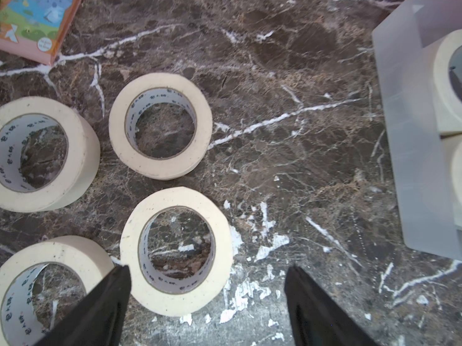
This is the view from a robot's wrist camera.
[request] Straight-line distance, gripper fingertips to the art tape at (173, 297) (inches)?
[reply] 5.6
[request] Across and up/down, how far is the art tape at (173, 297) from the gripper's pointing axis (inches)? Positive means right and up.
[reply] [-1.4, -4.8]
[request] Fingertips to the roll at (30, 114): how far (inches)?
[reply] 9.9
